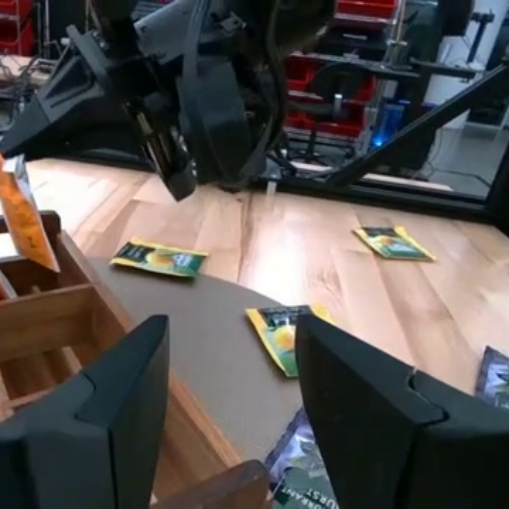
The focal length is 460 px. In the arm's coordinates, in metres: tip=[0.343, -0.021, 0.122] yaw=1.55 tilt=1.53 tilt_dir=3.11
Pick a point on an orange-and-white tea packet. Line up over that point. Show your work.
Orange-and-white tea packet: pixel (20, 212)
Spot straight below the gripper: below the image
Offset right in the image ~ -0.104 m
Offset up in the image ~ 0.154 m
Image right, in the arm's axes = (cos(yaw), sin(yaw)) = (cos(1.55), sin(1.55)) = (0.021, 1.000)
Image up, in the arm's axes = (-sin(yaw), cos(yaw)) = (-1.000, 0.021)
Move = offset right * image right + offset up * image up = -0.104 * (0.021, 1.000) + 0.154 * (-1.000, 0.021) = (-0.156, -0.101) m
Goal = tip + move = (0.343, -0.021) + (-0.156, -0.101) = (0.187, -0.122) m
Length of the move = sqrt((-0.156)**2 + (-0.101)**2) = 0.186 m
Lined up already (within 0.02 m)? 0.186 >= 0.02, so no
